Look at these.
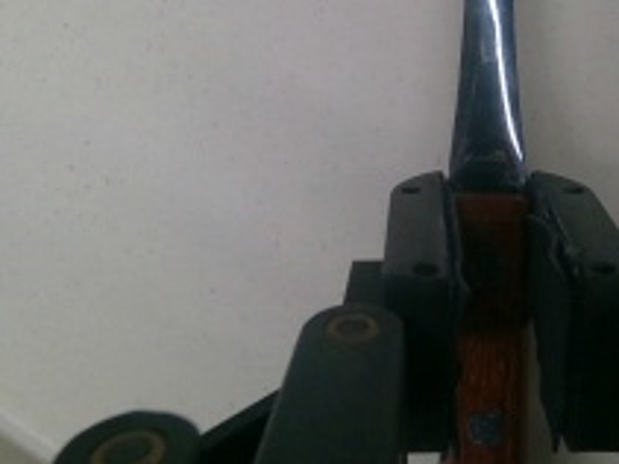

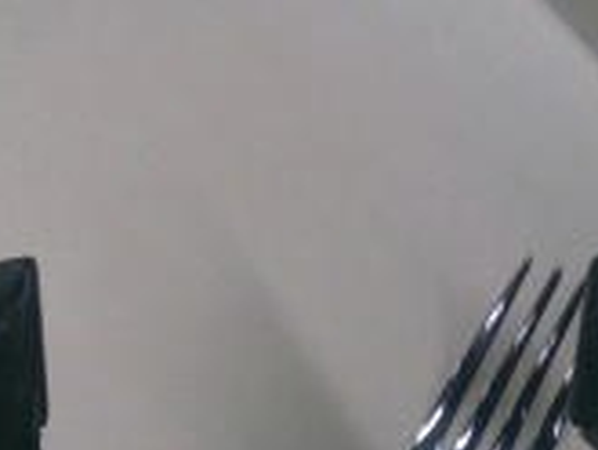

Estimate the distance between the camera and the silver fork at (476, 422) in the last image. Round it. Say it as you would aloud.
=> Seven inches
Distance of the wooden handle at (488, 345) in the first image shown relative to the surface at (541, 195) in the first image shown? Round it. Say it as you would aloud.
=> One inch
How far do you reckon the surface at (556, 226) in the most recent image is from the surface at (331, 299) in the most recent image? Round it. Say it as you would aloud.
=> Two inches
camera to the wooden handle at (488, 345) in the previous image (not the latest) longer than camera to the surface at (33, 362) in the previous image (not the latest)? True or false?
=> False
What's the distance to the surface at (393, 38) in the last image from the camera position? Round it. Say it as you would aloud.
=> Eight inches
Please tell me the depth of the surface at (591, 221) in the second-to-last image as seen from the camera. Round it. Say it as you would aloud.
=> Three inches
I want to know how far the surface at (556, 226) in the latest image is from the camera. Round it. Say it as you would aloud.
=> Seven inches
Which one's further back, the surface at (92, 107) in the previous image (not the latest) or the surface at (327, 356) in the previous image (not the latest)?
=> The surface at (92, 107) in the previous image (not the latest)
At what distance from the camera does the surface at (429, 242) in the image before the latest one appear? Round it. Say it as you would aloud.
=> Three inches
